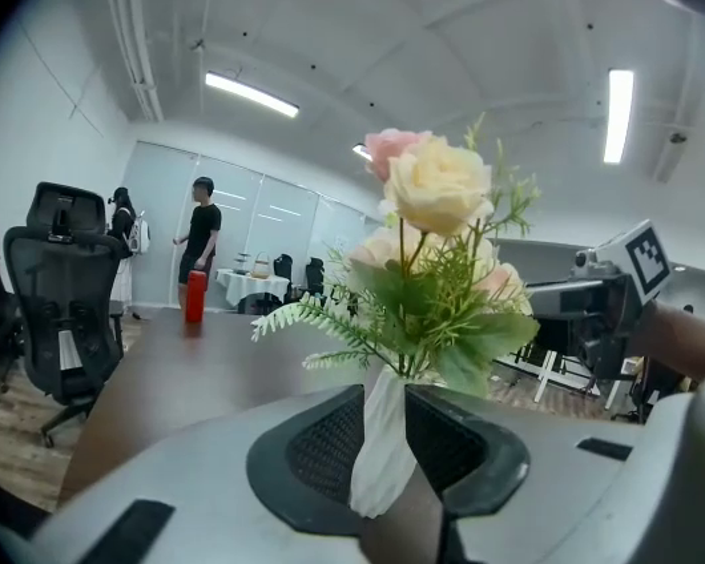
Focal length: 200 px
<question>depth of the white twisted vase near 379,443
(1) 0.14 m
(2) 0.23 m
(3) 0.37 m</question>
<answer>1</answer>
<question>The red bottle near 197,298 is how far from the white twisted vase near 379,443?
(1) 0.54 m
(2) 0.37 m
(3) 1.12 m
(4) 0.78 m</question>
<answer>4</answer>
<question>The red bottle near 197,298 is how far from the camera?
(1) 0.65 m
(2) 0.41 m</question>
<answer>1</answer>
<question>Depth of the point at 317,246 from the viewer?
(1) 3.89 m
(2) 6.61 m</question>
<answer>1</answer>
<question>The point at 326,149 further away than the point at 524,141?
(1) Yes
(2) No</question>
<answer>1</answer>
<question>Work out how much farther the point at 346,192 lies from the camera than the point at 459,111 does.
(1) 1.25 m
(2) 0.85 m
(3) 0.59 m
(4) 1.82 m</question>
<answer>4</answer>
